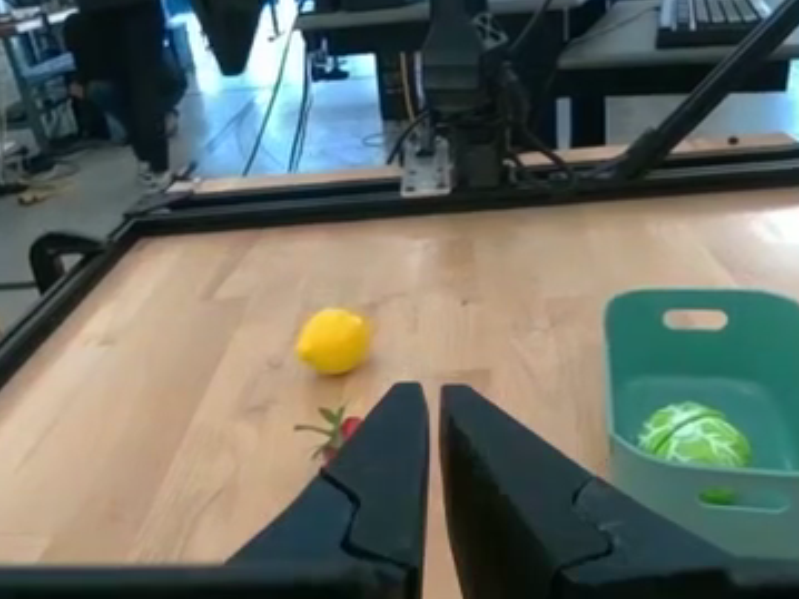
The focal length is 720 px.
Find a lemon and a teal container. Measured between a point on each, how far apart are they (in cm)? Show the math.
Lemon: pixel (332, 344), depth ≈ 46.3 cm
Teal container: pixel (724, 348), depth ≈ 40.9 cm
Difference in the image plane ≈ 22.6 cm
Depth difference = 46.3 - 40.9 = 5.4 cm
Straight-line distance = √(difference in the image plane² + depth difference²) = √(22.6² + 5.4²) = 23.2 cm
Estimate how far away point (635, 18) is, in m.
1.188
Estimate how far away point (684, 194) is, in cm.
68.4
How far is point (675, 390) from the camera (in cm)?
41.4
